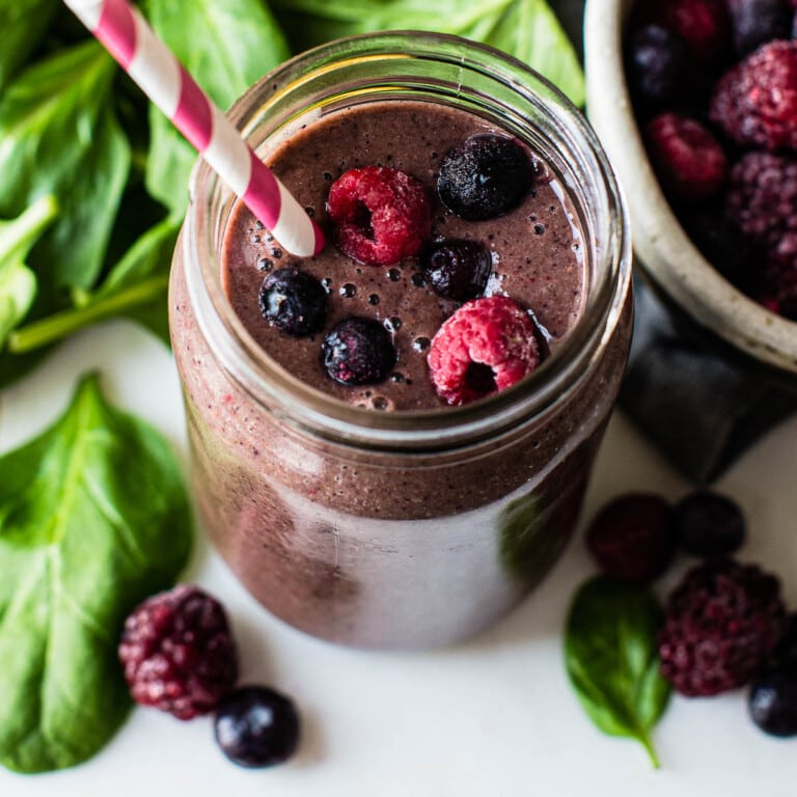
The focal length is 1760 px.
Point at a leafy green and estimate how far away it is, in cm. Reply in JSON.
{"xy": [616, 659], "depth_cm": 37.2}
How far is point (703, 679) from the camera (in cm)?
36.2
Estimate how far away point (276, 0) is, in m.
0.38
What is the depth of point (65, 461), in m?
0.38
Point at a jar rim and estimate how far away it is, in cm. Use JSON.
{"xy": [442, 417], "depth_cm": 27.0}
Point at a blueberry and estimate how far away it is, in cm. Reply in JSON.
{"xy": [485, 176], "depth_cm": 30.1}
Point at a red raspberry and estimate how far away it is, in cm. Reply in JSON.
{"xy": [483, 350], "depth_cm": 28.4}
